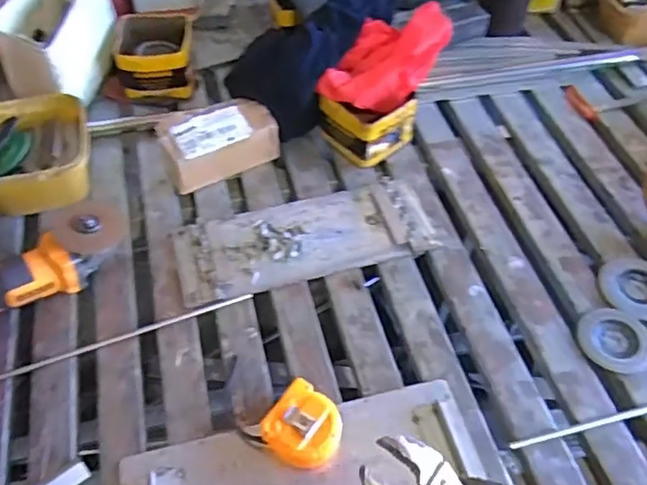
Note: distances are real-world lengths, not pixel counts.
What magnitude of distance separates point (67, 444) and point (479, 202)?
0.621 m

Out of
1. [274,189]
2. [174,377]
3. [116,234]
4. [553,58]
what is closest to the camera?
[174,377]

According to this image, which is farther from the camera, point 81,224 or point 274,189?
point 274,189

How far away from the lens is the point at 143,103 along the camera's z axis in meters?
0.974

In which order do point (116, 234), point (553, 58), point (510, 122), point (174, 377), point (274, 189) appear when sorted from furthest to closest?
point (553, 58)
point (510, 122)
point (274, 189)
point (116, 234)
point (174, 377)

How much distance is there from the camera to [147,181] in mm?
883

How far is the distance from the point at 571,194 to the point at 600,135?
0.536 ft

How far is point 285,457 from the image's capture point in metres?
0.618

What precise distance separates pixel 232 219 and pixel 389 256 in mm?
232

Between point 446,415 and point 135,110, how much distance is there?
69.1 centimetres

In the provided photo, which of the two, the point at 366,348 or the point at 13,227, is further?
the point at 13,227

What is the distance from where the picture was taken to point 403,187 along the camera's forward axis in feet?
2.824

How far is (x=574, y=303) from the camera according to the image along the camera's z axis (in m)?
0.774

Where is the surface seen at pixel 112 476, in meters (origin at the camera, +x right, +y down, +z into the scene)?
(-0.229, 0.254, 0.628)

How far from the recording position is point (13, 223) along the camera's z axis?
816 mm

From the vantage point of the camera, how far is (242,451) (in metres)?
0.651

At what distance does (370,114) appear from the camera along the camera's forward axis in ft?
2.883

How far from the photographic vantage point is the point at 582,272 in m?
0.792

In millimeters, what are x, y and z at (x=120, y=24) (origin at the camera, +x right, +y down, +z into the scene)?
(-328, -352, 938)

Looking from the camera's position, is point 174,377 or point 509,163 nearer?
point 174,377

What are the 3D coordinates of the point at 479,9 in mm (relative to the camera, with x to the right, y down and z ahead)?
(272, -406, 1032)

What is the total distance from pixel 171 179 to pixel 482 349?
1.626 feet

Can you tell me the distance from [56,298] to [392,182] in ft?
1.609
